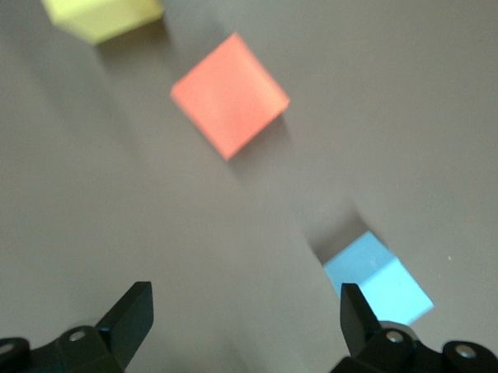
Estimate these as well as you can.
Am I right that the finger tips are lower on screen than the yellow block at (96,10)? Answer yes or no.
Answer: Yes.
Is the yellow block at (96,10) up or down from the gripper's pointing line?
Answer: Move the gripper up.
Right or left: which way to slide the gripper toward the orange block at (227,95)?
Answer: Easy: left.
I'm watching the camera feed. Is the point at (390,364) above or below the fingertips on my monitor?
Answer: The point at (390,364) appears below the fingertips in the image.
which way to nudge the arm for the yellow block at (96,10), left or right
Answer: Confirmed: left.
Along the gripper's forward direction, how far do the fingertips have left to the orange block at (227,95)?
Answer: Around 7.0 centimeters to go.
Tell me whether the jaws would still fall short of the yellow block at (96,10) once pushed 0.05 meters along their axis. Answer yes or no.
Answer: Yes.
